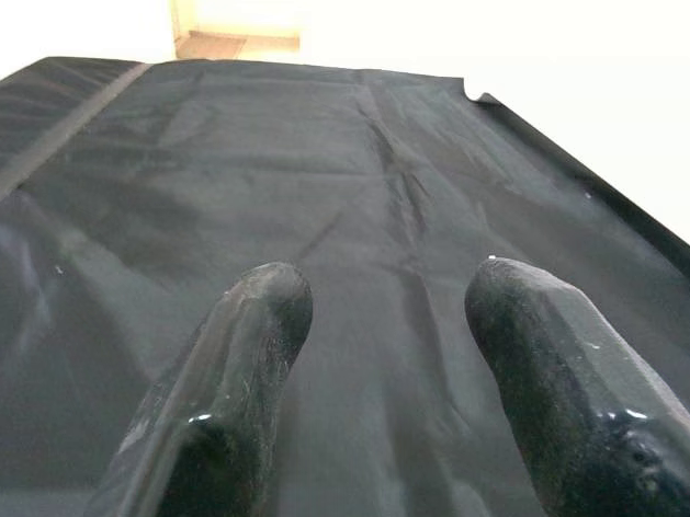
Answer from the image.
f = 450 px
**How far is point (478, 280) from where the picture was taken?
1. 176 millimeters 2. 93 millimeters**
2

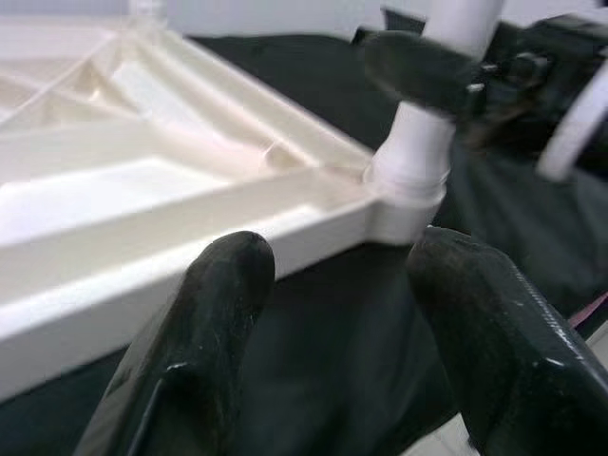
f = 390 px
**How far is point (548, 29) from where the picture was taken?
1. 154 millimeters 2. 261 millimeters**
1

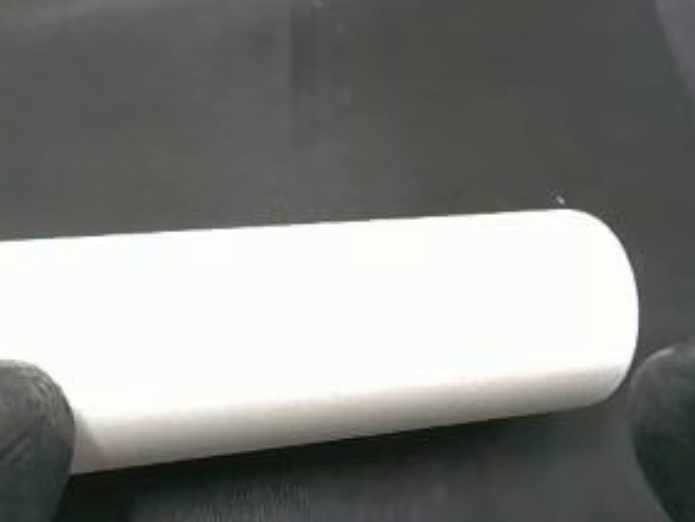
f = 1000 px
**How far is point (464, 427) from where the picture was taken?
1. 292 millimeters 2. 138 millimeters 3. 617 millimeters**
2

